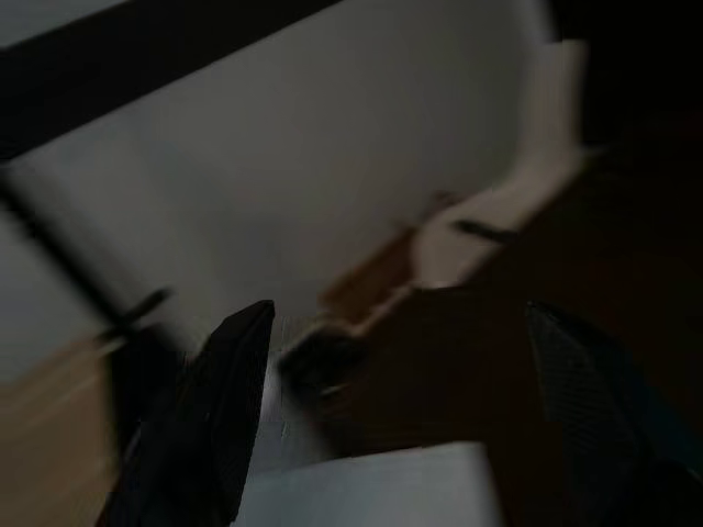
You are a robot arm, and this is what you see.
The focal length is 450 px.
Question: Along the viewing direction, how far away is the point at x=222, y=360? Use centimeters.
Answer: 7.9

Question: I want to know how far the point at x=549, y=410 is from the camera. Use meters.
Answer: 0.094

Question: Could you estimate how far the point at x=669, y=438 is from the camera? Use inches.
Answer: 2.6

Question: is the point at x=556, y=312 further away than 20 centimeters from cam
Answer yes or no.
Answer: no

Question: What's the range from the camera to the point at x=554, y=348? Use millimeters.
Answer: 92

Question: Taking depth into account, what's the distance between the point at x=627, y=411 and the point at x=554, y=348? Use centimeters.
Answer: 2.4

